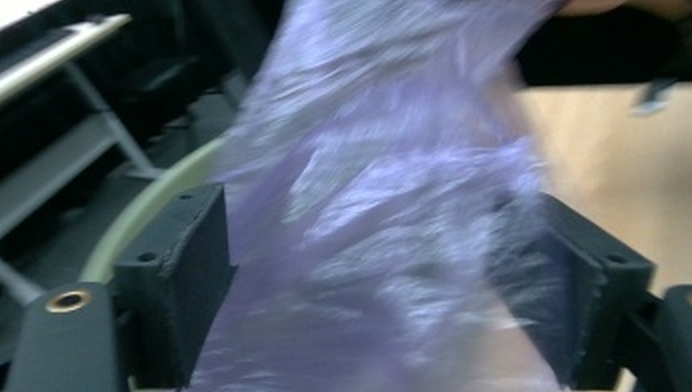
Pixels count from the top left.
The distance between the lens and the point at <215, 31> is 1.511 metres.
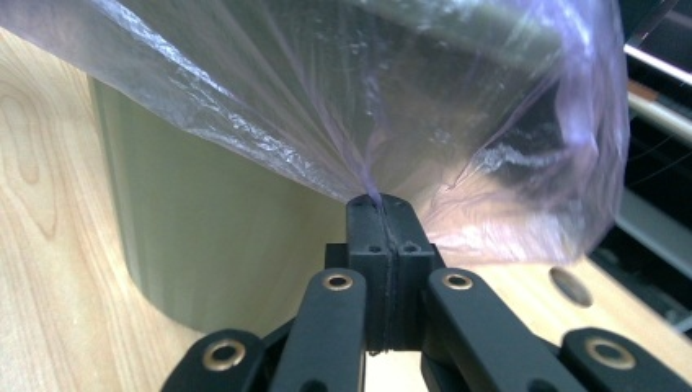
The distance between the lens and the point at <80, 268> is 0.198 metres.
